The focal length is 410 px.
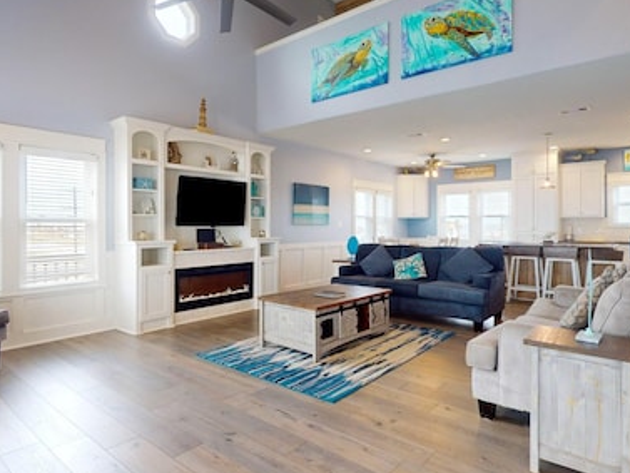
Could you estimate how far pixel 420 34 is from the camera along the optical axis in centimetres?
451

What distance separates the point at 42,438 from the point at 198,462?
995mm

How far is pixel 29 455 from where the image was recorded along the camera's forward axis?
222cm

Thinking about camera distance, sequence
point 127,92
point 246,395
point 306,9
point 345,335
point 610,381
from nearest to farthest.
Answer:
point 610,381
point 246,395
point 345,335
point 127,92
point 306,9

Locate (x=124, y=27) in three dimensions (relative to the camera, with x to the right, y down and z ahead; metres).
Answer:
(-2.33, -2.55, 4.87)

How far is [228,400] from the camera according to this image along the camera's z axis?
9.52 ft

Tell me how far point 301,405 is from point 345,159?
6.17 metres

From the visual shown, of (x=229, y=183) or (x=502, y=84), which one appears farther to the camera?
(x=229, y=183)

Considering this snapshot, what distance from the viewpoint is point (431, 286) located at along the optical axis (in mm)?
5013

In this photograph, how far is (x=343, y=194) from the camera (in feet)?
27.3

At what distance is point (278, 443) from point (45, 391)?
6.27 feet

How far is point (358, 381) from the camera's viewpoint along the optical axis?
10.6 ft

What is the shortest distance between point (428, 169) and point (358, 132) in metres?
1.72

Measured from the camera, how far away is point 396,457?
2241 mm

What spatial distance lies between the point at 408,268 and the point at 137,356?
11.5ft

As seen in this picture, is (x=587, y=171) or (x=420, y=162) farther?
(x=420, y=162)

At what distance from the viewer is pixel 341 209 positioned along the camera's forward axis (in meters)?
8.29

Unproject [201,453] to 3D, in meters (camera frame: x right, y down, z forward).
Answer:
(-0.62, 1.17, 2.24)

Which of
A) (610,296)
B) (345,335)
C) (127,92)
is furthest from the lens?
(127,92)

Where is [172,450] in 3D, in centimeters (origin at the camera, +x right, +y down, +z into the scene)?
(-78, 117, 227)

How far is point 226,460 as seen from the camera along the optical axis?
2.19 m

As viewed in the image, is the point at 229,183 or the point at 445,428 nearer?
the point at 445,428

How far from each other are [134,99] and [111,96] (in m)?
0.29
